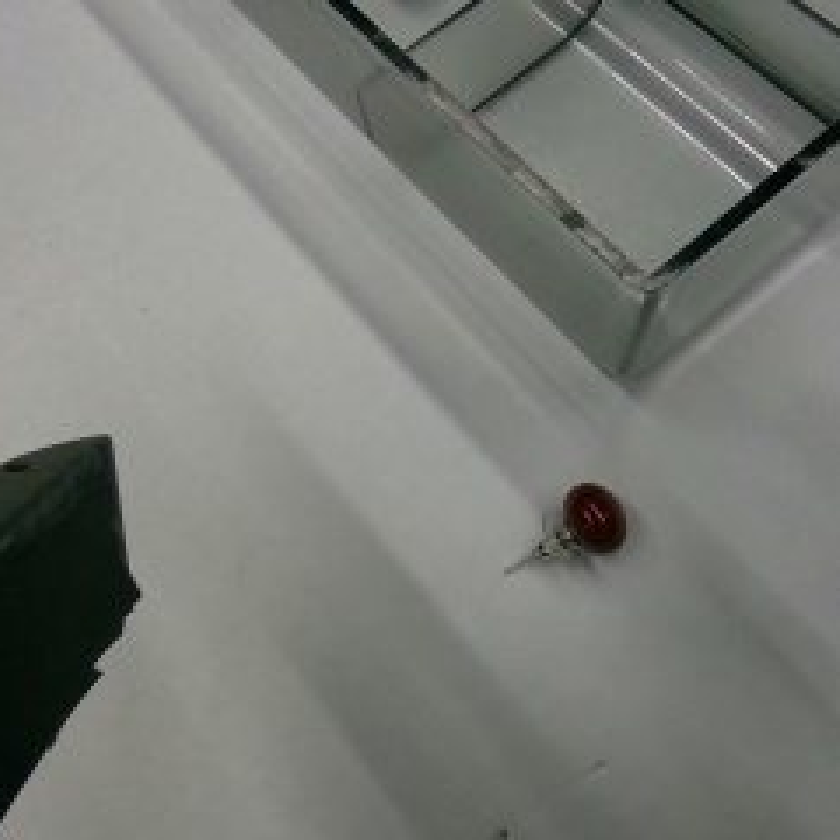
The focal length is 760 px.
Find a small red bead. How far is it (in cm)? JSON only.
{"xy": [593, 505], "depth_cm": 11.7}
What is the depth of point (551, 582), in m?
0.122
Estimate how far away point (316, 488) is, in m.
0.131
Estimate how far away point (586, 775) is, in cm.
11.3
